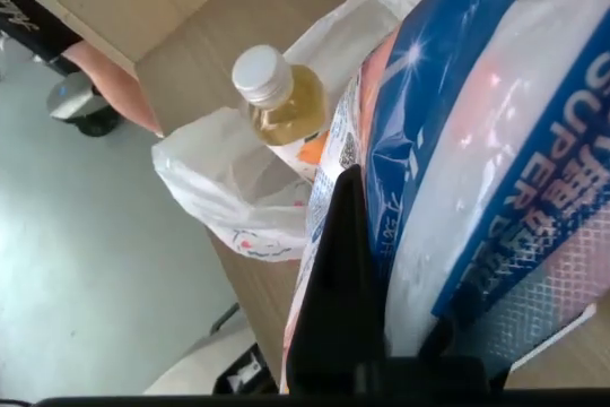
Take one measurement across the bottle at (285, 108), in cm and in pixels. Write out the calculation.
True size ≈ 6.3 cm
Opposite edges: (259, 135), (317, 77)
Apparent size = √((317 - 259)² + (135 - 77)²) = 82 px
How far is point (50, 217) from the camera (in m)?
1.712
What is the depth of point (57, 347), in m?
1.465
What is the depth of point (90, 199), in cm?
169.2
